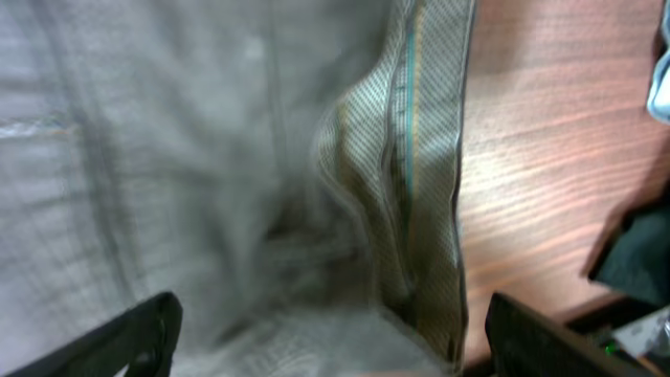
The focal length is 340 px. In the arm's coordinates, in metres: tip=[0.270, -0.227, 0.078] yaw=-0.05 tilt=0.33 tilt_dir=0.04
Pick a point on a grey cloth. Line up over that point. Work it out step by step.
Grey cloth: at (231, 130)
Where the gripper would land: (276, 185)
Error right in the image ≈ -0.019 m
Error up in the image ≈ 0.030 m
Image right, in the arm's axes = (cos(yaw), sin(yaw)) = (cos(-0.05), sin(-0.05)) = (0.999, -0.050)
Image up, in the arm's axes = (-sin(yaw), cos(yaw)) = (0.050, 0.999)
Move = error right × image right + error up × image up = -0.019 × (0.999, -0.050) + 0.030 × (0.050, 0.999) = (-0.017, 0.031) m
New position = tip + move = (0.270, -0.227) + (-0.017, 0.031) = (0.253, -0.196) m
Distance to move = √((-0.017)² + 0.031²) = 0.035 m
Lined up before moving (within 0.02 m)? 0.035 ≥ 0.02, so no
